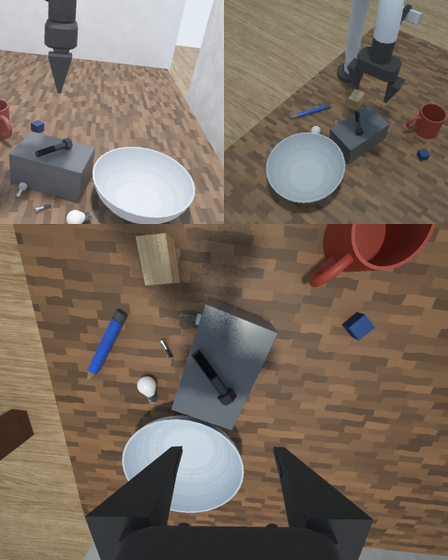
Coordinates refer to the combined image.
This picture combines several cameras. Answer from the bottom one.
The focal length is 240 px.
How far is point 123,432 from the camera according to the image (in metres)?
0.403

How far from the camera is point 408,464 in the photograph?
0.403 metres

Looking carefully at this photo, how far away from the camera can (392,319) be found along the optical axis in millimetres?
304

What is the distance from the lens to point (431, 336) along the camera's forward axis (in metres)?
0.311

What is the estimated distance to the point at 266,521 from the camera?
19.04 inches

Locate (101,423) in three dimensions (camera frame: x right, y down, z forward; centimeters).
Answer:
(-20.5, 5.2, 39.7)

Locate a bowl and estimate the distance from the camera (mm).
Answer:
[199, 465], 421 mm

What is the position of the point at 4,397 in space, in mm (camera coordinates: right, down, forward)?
(-1222, 29, 1320)

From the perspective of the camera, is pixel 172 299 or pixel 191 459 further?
pixel 191 459

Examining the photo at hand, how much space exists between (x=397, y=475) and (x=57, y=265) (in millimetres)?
607

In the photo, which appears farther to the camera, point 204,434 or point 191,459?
point 191,459

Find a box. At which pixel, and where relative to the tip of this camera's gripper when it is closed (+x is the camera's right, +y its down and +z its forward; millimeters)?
(229, 359), offset (3, -76, 104)

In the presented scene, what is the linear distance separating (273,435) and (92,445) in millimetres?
316

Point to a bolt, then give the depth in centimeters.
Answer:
(215, 379), 26.3 centimeters

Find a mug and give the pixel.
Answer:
(370, 246)

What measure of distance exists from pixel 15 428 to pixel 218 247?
155.5 centimetres

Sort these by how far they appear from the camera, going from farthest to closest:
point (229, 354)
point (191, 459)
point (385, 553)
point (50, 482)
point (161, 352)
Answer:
point (50, 482) > point (385, 553) > point (191, 459) > point (161, 352) > point (229, 354)

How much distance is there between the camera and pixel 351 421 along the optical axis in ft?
1.222

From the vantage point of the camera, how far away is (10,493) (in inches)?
65.45

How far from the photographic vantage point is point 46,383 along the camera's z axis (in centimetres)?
126.8

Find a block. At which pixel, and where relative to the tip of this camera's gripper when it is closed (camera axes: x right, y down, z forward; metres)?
(158, 259), offset (-0.073, -0.181, 0.090)

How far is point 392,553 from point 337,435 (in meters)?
0.505

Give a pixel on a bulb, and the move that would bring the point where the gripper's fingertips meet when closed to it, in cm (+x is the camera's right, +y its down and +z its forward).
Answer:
[147,387], offset (-11.0, -4.5, 17.3)
